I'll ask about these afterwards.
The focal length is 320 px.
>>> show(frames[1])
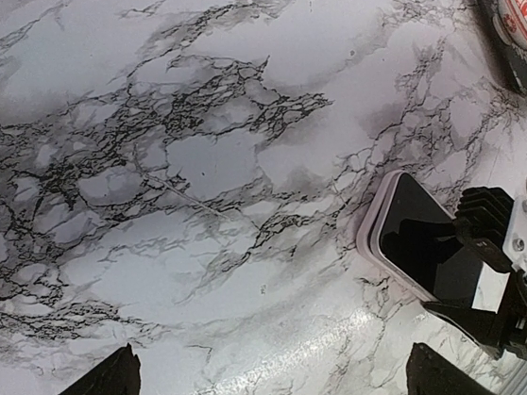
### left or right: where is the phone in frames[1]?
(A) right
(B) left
(A) right

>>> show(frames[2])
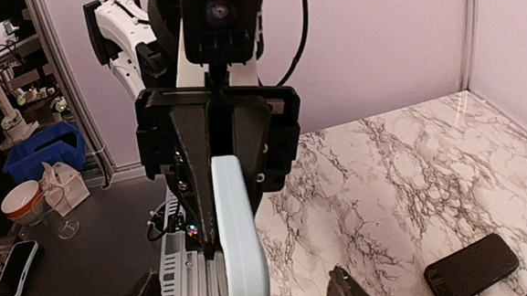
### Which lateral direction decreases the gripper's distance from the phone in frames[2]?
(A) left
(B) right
(B) right

